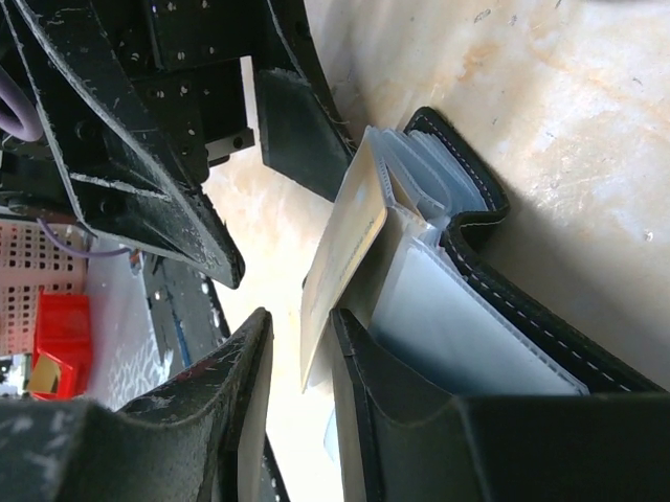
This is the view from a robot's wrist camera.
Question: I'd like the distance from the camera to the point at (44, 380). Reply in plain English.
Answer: Close to 0.734 meters.

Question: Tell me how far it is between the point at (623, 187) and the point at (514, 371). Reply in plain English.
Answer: Looks like 0.055 meters.

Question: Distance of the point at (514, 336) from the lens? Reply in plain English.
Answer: The point at (514, 336) sits about 0.093 meters away.

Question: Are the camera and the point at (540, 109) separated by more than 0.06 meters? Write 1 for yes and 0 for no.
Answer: 1

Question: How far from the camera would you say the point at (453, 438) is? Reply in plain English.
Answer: Its depth is about 0.038 meters.

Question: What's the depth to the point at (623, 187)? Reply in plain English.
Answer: It's 0.112 meters away.

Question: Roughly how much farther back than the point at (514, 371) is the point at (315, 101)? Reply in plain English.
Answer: That's about 0.082 meters.

